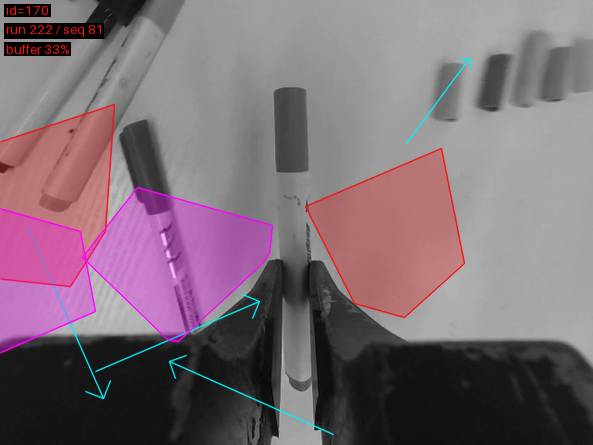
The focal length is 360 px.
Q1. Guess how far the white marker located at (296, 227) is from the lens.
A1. It's about 5.4 inches away.

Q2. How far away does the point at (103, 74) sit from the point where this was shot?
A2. Around 6.2 inches.

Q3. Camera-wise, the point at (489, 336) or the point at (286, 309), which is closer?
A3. That's the point at (286, 309).

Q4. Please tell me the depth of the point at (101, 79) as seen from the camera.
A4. The depth is 6.2 inches.

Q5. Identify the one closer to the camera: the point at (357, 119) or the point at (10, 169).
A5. Going with the point at (10, 169).

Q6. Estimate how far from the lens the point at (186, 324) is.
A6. That's 6.9 inches.

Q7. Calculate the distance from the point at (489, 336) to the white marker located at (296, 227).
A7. About 7.0 inches.

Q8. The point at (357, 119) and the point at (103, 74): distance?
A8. 4.8 inches

